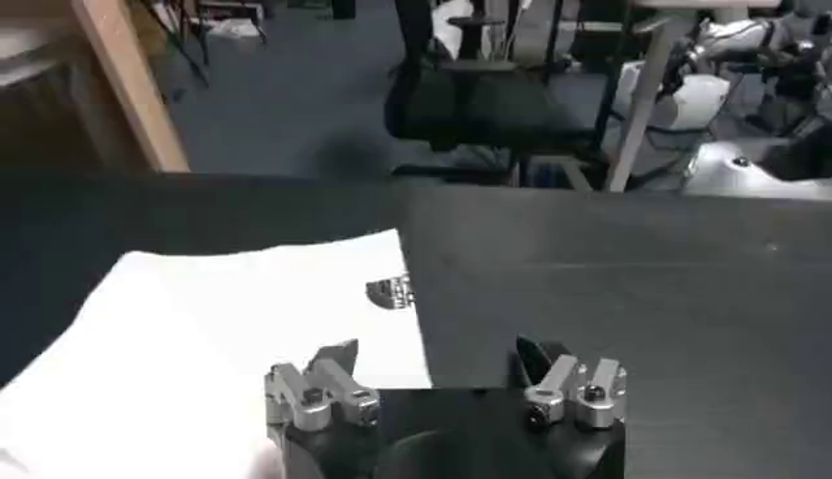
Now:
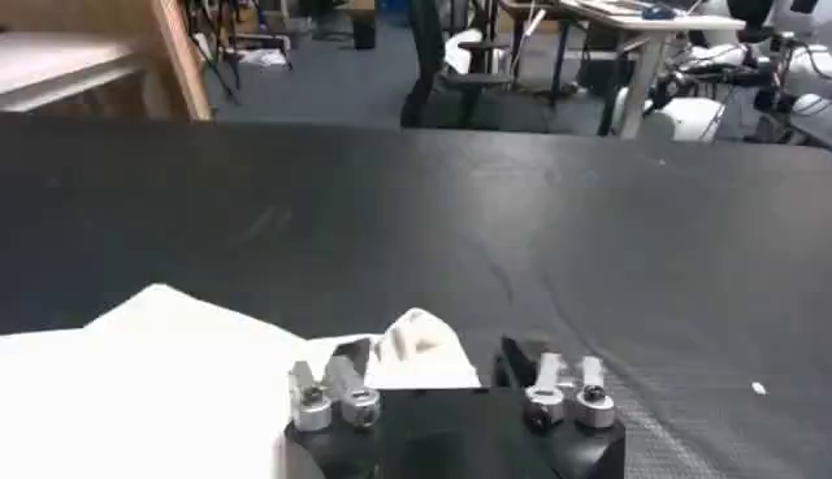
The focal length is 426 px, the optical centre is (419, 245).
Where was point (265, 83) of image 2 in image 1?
[236, 60]
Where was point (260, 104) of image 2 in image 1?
[232, 83]
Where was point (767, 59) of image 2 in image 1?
[810, 44]
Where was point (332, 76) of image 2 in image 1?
[309, 49]
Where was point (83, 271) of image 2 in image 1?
out of view
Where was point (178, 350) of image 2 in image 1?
out of view
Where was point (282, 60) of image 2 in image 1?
[255, 31]
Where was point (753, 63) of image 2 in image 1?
[792, 48]
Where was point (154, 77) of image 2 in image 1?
[84, 71]
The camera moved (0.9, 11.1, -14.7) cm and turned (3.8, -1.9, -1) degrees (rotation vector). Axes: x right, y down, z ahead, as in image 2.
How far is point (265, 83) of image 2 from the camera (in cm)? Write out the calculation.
Same point in image 1: (236, 60)
Lens distortion: small
Without the rotation = (236, 60) rotated by (-3.8, 1.9, 1) degrees = (260, 92)
Disparity in y = 92 - 83 = 9 px, too small to triangulate
Estimated depth ≈ 371.1 cm
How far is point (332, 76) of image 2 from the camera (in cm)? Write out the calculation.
Same point in image 1: (309, 49)
Lens distortion: small
Without the rotation = (309, 49) rotated by (-3.8, 1.9, 1) degrees = (330, 82)
Disparity in y = 82 - 76 = 6 px, too small to triangulate
Estimated depth ≈ 394.1 cm
